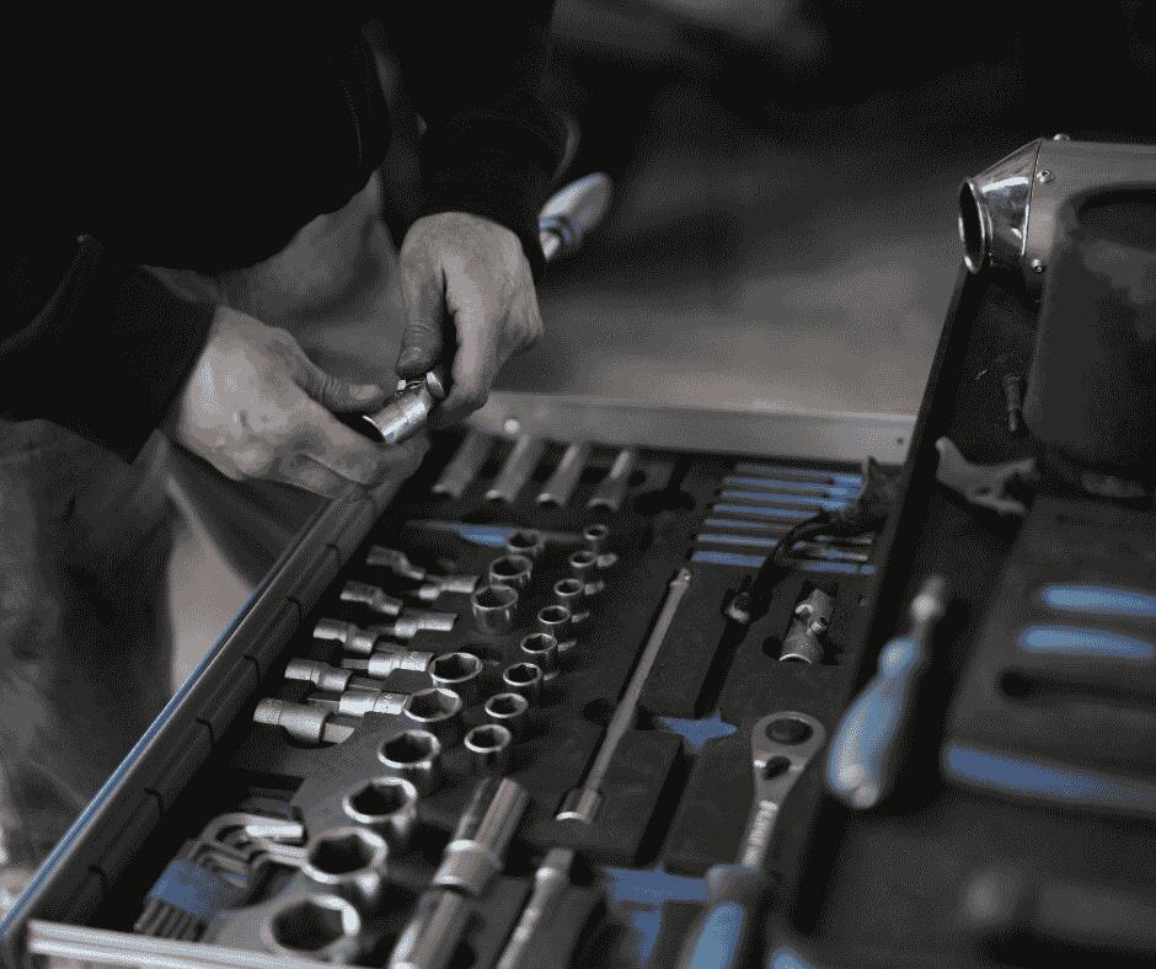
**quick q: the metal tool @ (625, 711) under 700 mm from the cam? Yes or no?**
No

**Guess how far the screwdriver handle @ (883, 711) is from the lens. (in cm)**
94.1 cm

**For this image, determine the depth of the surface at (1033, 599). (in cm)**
98.0 cm

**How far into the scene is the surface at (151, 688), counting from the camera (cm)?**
152.8 cm

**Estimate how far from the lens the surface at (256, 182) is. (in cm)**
140.0 cm

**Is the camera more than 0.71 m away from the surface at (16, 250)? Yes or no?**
Yes

